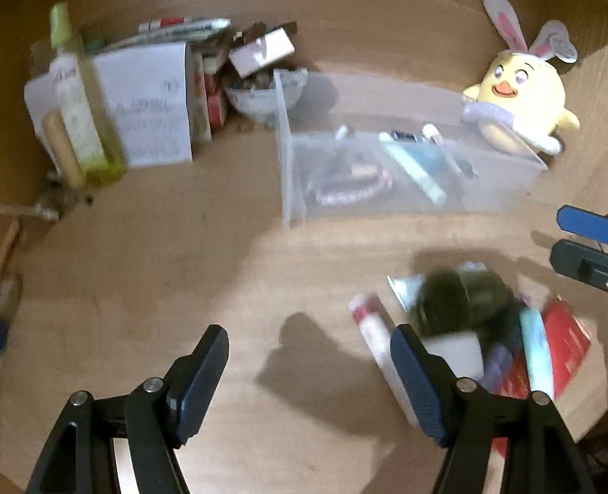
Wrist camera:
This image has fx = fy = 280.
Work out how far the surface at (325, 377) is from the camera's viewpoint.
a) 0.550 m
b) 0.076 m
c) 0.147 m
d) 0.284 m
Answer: c
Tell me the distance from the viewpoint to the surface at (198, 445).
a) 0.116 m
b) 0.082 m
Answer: a
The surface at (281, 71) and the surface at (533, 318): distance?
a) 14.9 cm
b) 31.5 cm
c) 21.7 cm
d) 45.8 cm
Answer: b
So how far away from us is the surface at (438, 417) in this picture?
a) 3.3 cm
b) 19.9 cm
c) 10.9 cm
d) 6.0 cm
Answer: d
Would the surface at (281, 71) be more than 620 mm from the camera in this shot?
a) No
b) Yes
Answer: a
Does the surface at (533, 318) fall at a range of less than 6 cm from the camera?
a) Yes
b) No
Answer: b
